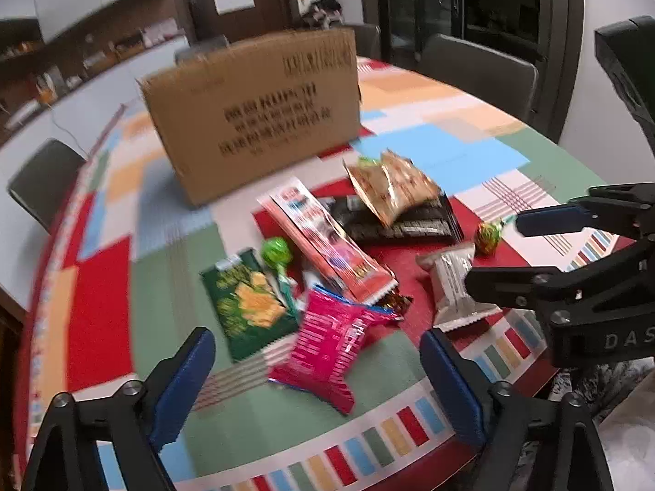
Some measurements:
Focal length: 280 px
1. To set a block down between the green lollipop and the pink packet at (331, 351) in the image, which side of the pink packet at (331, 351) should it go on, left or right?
right
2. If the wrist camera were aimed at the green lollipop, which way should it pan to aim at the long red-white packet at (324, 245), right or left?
left
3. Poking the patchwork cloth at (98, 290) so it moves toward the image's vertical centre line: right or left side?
left
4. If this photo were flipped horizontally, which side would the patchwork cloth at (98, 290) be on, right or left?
right
